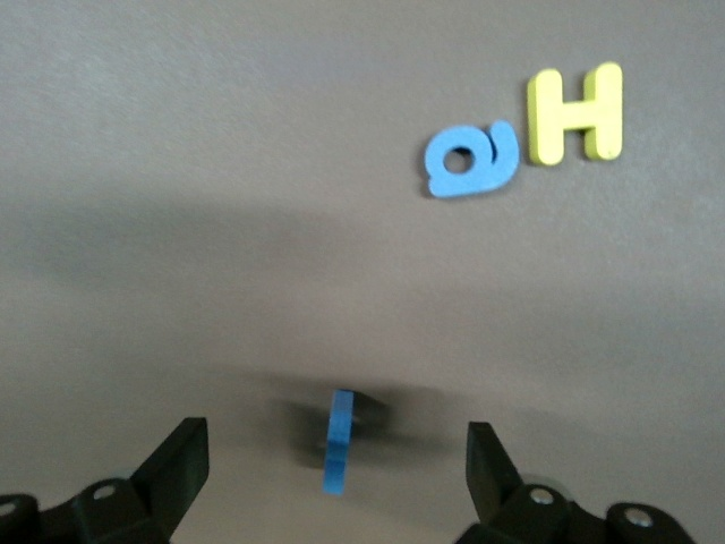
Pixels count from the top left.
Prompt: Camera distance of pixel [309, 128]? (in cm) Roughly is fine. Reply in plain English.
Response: Close to 16 centimeters.

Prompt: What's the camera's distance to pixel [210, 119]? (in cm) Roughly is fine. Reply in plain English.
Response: It's about 16 centimeters away.

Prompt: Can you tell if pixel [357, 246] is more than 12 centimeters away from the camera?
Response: Yes

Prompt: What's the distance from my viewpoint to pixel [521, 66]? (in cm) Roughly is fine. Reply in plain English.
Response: 15 centimeters, roughly.

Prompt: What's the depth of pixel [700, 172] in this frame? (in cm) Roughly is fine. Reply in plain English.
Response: I'd estimate 16 centimeters.

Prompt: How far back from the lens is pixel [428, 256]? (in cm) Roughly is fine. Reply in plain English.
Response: Roughly 17 centimeters from the viewpoint.

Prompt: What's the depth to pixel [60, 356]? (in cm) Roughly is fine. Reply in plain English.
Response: Maybe 18 centimeters.

